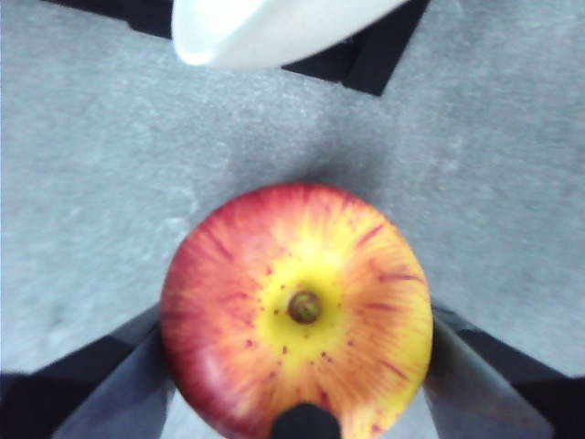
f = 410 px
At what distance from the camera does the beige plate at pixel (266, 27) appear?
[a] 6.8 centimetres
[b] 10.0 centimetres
a
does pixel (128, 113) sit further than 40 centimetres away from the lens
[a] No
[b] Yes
a
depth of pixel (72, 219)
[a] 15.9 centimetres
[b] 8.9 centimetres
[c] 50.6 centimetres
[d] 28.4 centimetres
a
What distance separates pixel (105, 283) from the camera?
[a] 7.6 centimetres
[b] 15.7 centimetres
b
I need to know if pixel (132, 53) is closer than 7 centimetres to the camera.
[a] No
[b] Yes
a
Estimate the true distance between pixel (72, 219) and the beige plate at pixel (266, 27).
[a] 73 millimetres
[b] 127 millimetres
b
